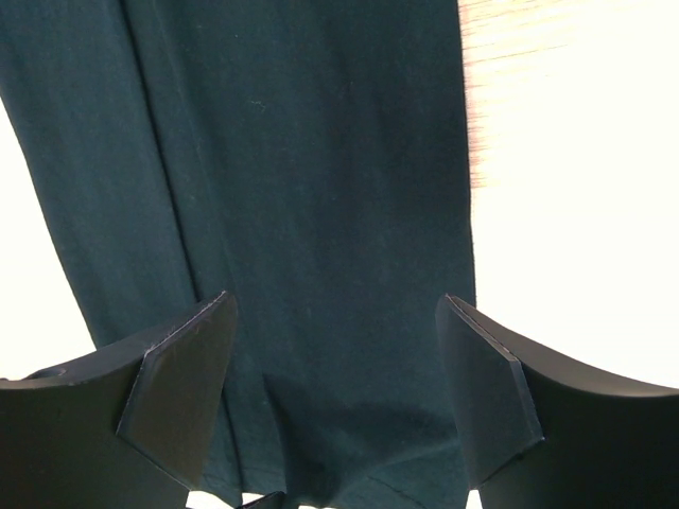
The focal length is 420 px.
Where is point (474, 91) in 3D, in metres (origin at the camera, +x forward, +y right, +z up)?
(0.180, 0.058, 0.071)

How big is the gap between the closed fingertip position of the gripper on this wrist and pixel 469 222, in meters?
0.088

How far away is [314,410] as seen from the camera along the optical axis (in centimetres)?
27.0

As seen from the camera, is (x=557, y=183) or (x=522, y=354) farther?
(x=557, y=183)

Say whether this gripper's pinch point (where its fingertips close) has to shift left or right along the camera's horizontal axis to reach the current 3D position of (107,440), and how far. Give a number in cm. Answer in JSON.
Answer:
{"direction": "left", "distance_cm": 3.7}

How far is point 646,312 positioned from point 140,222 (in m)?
0.278

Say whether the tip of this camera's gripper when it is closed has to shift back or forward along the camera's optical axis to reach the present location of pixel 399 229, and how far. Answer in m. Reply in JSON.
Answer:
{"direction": "forward", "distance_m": 0.060}

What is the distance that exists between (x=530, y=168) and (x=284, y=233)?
12.7cm

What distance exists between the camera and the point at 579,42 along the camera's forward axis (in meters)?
0.162

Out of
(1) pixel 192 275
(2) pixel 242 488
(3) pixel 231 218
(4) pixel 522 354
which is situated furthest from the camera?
(2) pixel 242 488

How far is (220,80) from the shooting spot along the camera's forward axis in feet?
0.678

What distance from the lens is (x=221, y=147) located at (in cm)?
22.1

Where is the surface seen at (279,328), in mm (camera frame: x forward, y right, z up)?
(256, -38, -46)

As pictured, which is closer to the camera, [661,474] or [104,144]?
[661,474]

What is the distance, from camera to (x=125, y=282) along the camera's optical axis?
279 mm

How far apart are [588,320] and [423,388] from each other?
9.3 centimetres

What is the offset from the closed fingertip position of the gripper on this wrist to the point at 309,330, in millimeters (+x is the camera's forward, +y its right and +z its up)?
(100, -16, -28)

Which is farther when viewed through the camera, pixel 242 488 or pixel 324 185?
pixel 242 488

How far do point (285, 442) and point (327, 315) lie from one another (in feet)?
0.362

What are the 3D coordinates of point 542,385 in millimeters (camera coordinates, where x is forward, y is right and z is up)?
(72, 35, -23)

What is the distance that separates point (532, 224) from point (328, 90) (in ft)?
0.372

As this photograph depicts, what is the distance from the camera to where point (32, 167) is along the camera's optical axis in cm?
26.8

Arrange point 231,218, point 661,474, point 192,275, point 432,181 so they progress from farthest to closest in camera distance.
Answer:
point 192,275
point 231,218
point 432,181
point 661,474

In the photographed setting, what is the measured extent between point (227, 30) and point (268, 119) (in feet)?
0.147

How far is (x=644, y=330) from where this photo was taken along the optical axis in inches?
7.63

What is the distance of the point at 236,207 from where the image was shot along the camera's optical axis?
0.233m

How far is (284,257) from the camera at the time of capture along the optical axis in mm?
236
